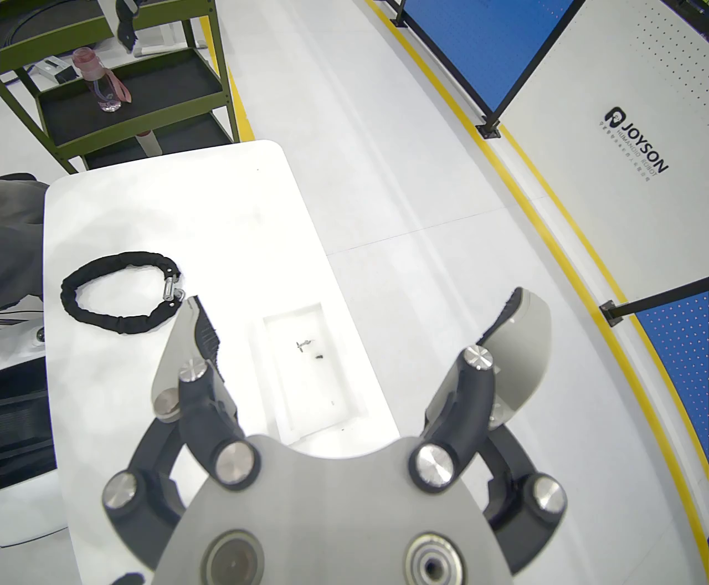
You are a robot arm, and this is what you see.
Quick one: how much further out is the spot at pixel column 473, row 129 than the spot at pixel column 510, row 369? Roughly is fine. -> 1.8 m.
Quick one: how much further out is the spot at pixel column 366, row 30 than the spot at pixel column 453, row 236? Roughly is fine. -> 0.7 m.
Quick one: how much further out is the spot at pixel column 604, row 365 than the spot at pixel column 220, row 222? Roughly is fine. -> 0.7 m.
